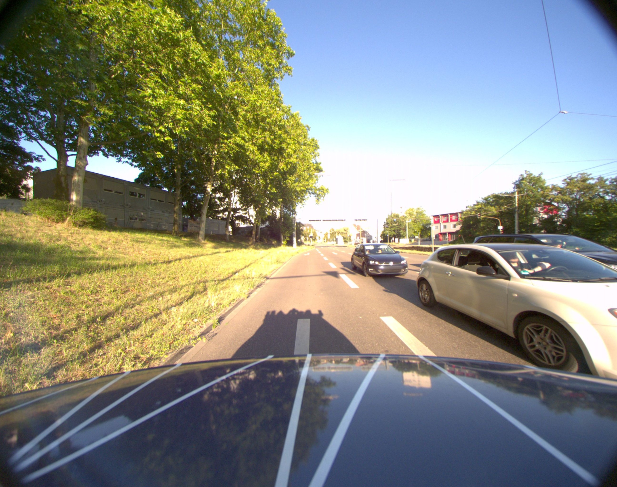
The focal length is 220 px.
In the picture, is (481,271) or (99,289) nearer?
(481,271)

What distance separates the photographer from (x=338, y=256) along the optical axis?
74.7ft

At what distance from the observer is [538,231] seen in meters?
40.7

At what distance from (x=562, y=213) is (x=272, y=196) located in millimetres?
47194

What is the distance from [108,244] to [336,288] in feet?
35.5

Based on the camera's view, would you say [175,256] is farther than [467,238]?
No

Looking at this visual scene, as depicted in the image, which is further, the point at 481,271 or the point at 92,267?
the point at 92,267

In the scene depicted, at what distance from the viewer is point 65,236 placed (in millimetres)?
9061

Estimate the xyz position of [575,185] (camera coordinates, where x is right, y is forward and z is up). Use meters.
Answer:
(41.93, 34.12, 9.47)

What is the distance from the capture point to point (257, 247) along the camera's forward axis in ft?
95.0

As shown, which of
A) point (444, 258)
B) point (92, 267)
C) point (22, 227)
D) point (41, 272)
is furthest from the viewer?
point (22, 227)

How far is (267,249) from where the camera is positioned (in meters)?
30.6

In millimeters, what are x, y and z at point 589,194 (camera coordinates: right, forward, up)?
(44868, 34686, 8178)

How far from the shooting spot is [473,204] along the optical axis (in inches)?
2367

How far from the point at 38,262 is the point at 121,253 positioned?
357cm

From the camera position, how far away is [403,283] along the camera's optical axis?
8.27 metres

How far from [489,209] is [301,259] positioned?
160 ft

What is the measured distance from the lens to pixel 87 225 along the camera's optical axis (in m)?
11.0

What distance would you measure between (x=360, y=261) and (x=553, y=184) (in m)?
48.4

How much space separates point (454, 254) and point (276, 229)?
5032 centimetres

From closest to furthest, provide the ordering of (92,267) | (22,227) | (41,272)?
(41,272)
(92,267)
(22,227)

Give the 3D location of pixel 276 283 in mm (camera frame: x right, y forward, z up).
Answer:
(-1419, 9312, -1595)

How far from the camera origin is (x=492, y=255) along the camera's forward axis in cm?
360
